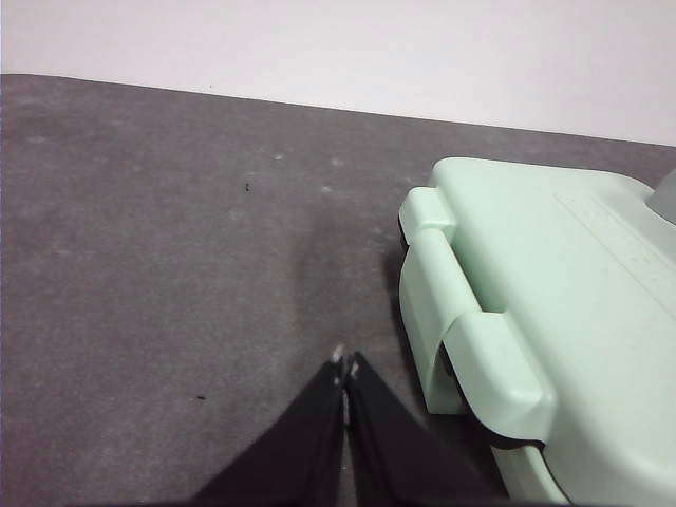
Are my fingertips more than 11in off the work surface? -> no
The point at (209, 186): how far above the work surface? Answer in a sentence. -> Measured up from the work surface, the point at (209, 186) is at 0.0in.
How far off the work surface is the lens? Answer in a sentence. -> The camera is 8.3in above the work surface.
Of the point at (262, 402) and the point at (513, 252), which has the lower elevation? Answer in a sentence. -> The one that's lower is the point at (262, 402).
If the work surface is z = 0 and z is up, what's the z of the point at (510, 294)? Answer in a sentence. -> Relative to the work surface, the height of the point at (510, 294) is 3.3in.
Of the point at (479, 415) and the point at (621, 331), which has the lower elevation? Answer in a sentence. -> The one that's lower is the point at (479, 415).
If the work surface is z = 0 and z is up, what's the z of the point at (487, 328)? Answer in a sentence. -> Relative to the work surface, the height of the point at (487, 328) is 3.1in.
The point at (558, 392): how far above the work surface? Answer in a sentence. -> Relative to the work surface, the height of the point at (558, 392) is 3.2in.
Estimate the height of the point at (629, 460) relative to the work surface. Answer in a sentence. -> Relative to the work surface, the height of the point at (629, 460) is 3.3in.
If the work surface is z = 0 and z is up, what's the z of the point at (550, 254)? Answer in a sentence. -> The point at (550, 254) is 3.5in above the work surface.
